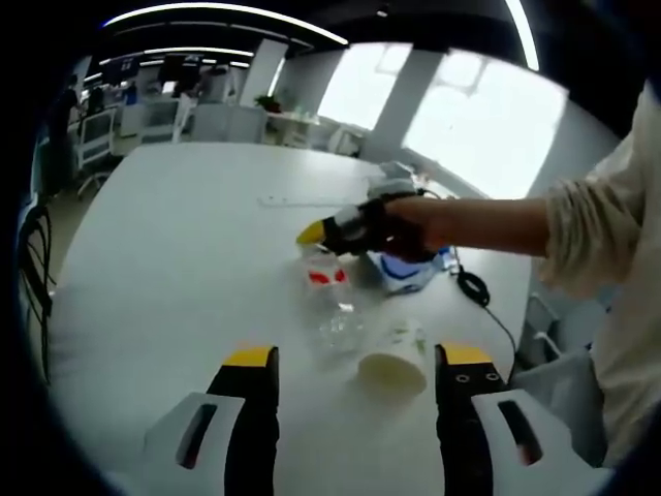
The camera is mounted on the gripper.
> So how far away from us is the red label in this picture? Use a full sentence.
The red label has a depth from the camera of 259 millimetres.
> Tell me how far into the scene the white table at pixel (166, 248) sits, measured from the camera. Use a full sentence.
In camera coordinates, the white table at pixel (166, 248) has a depth of 246 millimetres.
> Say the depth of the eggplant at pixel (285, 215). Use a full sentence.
I don't see the eggplant anywhere in the frame.
